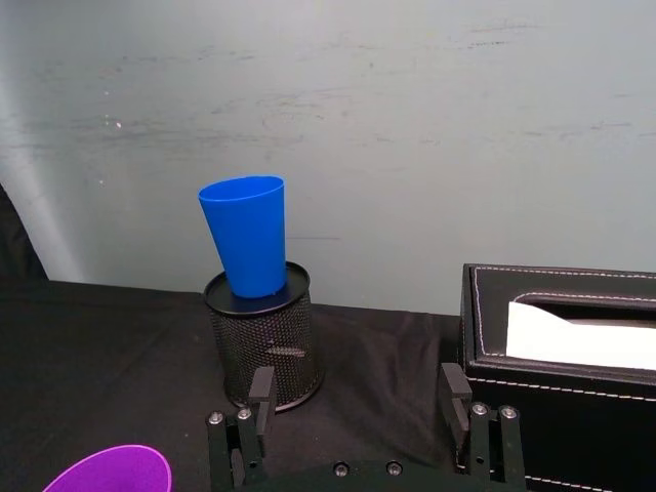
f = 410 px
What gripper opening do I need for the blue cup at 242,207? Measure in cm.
5.0 cm.
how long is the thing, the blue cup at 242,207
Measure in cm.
9.4 cm.
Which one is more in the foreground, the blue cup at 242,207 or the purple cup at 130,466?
The purple cup.
